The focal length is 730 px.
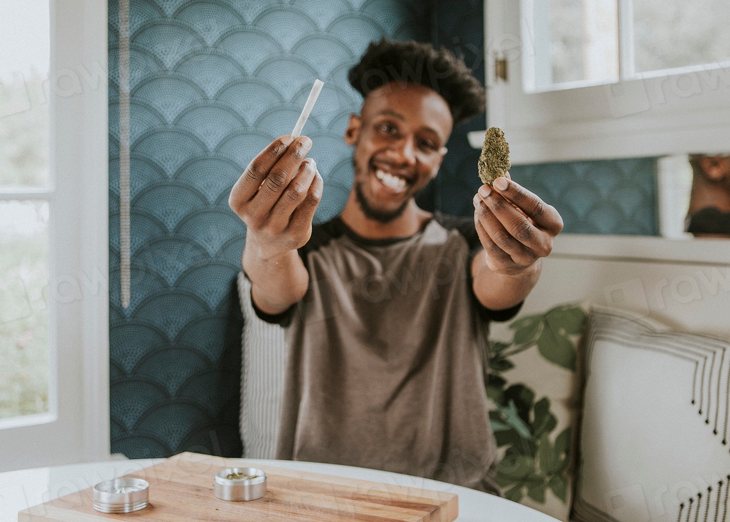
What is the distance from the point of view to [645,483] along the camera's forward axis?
1.48 metres

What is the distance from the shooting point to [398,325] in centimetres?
173

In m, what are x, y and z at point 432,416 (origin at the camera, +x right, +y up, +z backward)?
(0.15, -0.35, -1.64)

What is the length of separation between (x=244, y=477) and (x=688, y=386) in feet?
2.95

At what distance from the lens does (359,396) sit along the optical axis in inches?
65.3

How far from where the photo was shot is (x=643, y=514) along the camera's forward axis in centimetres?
147

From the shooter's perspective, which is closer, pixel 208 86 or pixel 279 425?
pixel 279 425

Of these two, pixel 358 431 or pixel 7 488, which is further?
pixel 358 431

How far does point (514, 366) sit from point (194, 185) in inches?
39.7

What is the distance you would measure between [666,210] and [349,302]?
802 mm

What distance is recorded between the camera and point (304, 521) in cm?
96

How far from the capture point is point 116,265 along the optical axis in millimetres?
1961

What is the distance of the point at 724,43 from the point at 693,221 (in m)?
0.41

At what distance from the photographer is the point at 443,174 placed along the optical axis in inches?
96.9

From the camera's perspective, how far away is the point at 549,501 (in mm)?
1639

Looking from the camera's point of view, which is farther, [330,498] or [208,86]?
[208,86]

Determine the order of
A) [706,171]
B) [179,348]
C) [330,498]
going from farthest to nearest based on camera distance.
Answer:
1. [179,348]
2. [706,171]
3. [330,498]

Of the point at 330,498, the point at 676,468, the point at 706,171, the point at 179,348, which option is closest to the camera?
the point at 330,498

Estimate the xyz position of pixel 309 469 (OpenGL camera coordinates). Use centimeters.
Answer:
(-10, -37, -128)

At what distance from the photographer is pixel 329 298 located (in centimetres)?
171

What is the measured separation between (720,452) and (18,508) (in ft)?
4.04

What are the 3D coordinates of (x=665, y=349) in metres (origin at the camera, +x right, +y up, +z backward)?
(0.63, -0.18, -1.52)

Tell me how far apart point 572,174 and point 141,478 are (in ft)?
4.58
